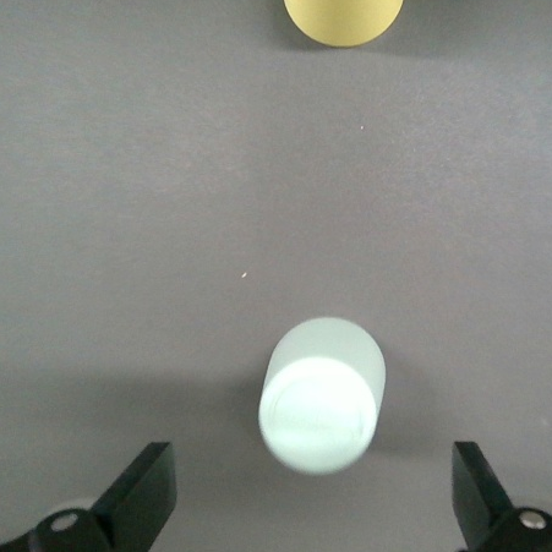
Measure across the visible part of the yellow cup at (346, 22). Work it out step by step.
Physical span ≈ 6.2 cm
Endpoints: (293, 22), (393, 22)
Span in pixels = 393 − 293 = 100 px
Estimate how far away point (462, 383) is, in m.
0.303
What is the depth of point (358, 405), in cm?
21.7
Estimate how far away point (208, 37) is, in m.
0.296
